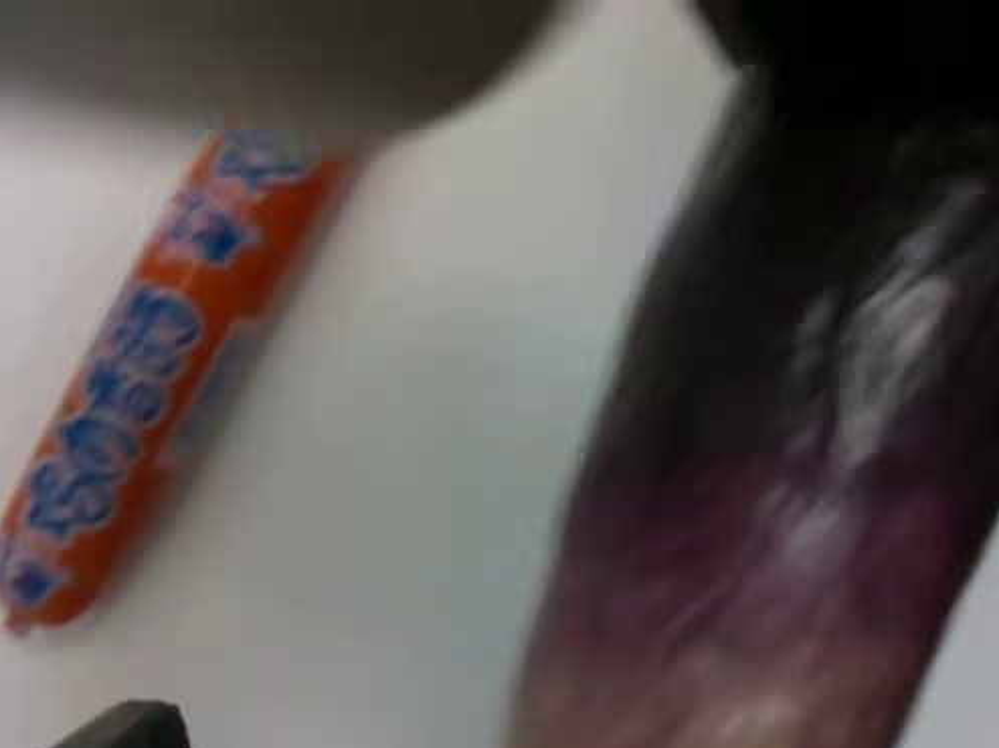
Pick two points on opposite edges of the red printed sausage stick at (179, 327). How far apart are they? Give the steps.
Real size ~ 12.5 cm
Opposite edges: (9, 624), (282, 149)
Size in the image = sqrt((282 - 9)**2 + (624 - 149)**2) = 548 px
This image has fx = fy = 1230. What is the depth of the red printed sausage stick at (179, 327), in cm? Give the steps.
Depth = focal length * real size / size in the image = 1230 * 12.5 / 548 = 28.1 cm
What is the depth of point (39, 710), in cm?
31.0
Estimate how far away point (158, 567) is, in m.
0.304
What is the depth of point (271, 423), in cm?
29.8
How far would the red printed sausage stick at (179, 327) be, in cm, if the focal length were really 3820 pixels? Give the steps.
Depth = focal length * real size / size in the image = 3820 * 12.5 / 548 = 87.1 cm
